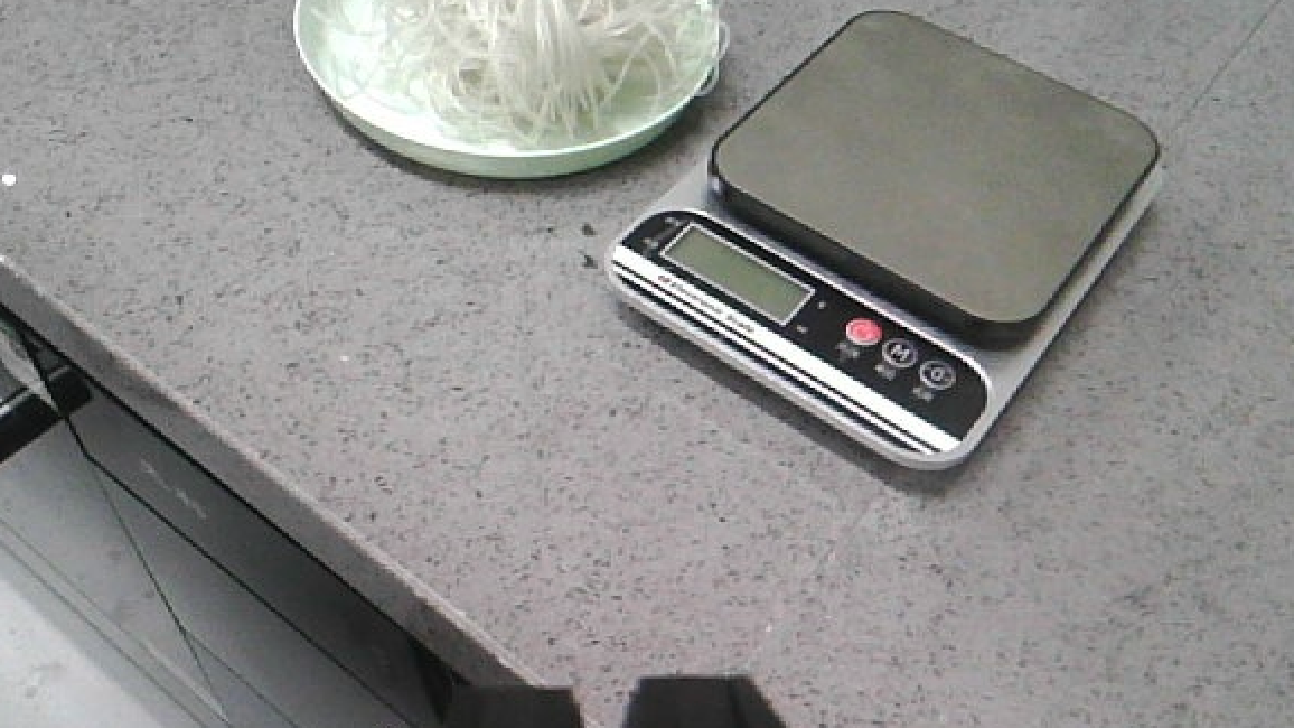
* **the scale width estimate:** 14.1 cm
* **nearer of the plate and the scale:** the scale
